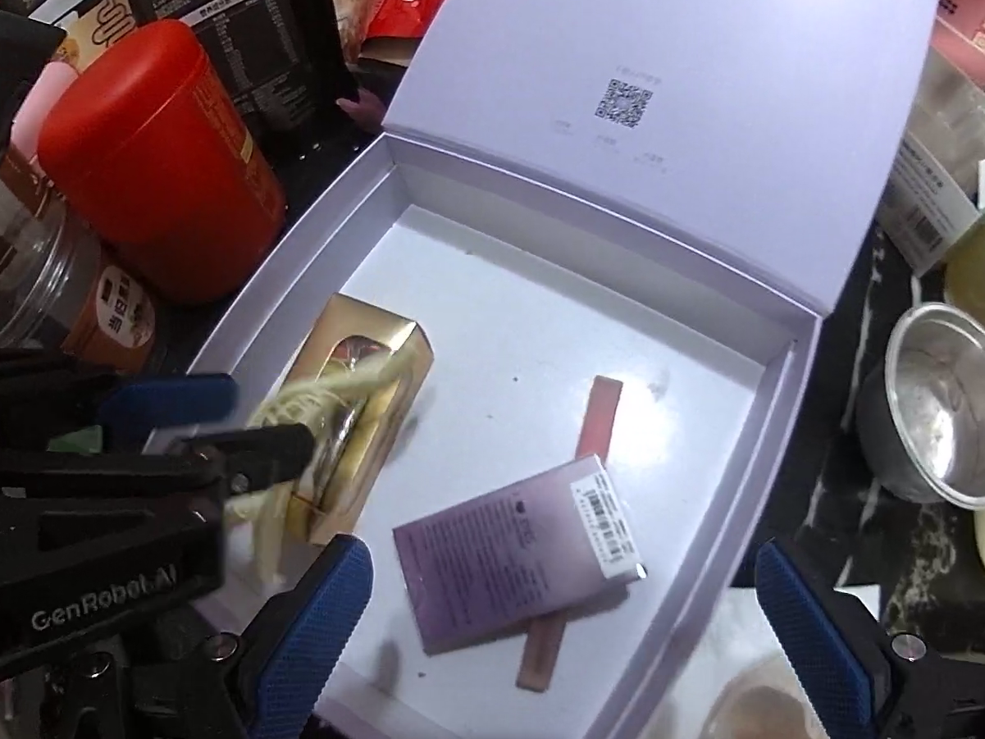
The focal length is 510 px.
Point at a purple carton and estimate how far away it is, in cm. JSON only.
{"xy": [518, 558], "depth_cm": 17.5}
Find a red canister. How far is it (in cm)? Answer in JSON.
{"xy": [166, 164], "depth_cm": 15.8}
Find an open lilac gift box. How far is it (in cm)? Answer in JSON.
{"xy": [772, 410], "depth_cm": 18.9}
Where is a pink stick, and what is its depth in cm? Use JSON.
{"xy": [596, 418], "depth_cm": 21.3}
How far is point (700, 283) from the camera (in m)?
0.204
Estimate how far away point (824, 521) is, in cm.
20.9
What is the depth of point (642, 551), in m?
0.202
